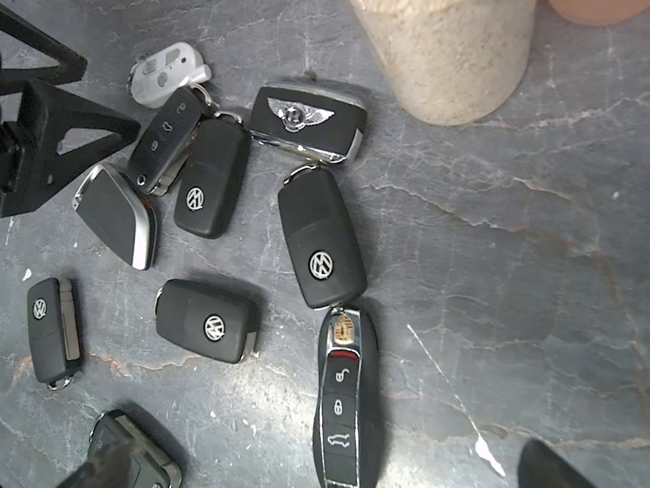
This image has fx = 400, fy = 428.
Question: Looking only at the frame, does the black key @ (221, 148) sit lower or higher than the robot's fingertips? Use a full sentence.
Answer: In the frame, the black key @ (221, 148) appears higher than the robot's fingertips.

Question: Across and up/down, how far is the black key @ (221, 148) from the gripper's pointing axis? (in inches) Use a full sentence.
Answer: In the tool frame, pointing the fingers straight at the black key @ (221, 148) calls for a shift of 2.4 inches to the left and 0.9 inches up.

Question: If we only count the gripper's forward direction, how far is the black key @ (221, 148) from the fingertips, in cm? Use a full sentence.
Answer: Along the tool axis, the black key @ (221, 148) sits beyond the tool tip by 15.7 centimetres.

